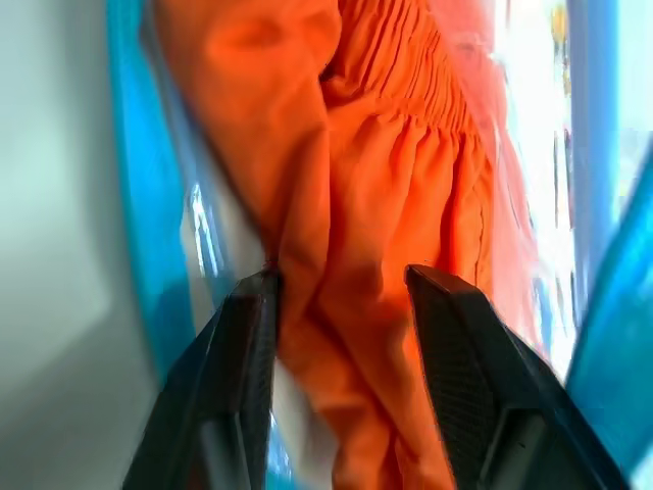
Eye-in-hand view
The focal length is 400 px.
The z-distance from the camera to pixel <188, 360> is 2.7 inches.
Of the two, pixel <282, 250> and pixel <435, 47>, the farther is pixel <435, 47>.
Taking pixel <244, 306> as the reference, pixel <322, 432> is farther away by 1.8 inches.
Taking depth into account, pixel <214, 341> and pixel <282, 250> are 1.2 inches apart.
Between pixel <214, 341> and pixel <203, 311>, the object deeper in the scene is pixel <203, 311>.
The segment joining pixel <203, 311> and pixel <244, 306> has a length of 0.8 inches.
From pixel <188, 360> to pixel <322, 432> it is 2.7 inches.
